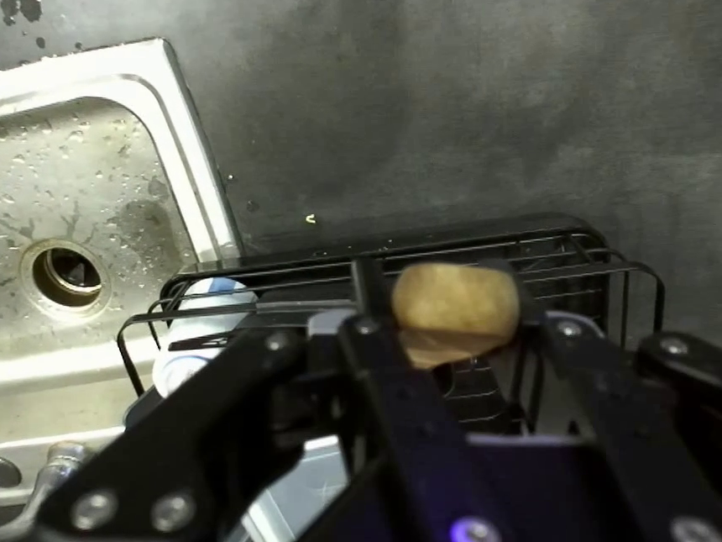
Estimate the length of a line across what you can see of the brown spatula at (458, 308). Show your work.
Real span: about 2.3 cm
Opposite edges: (447, 263), (471, 358)
Span in the image = sqrt((471 - 447)^2 + (358 - 263)^2) = 98 px
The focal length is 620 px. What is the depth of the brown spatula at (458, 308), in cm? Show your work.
Depth = focal length * real span / span in the image = 620 * 2.3 / 98 = 14.6 cm
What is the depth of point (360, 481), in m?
0.089
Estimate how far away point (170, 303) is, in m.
0.483
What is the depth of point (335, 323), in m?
0.142
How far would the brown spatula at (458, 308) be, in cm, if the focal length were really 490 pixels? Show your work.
Depth = focal length * real span / span in the image = 490 * 2.3 / 98 = 11.5 cm
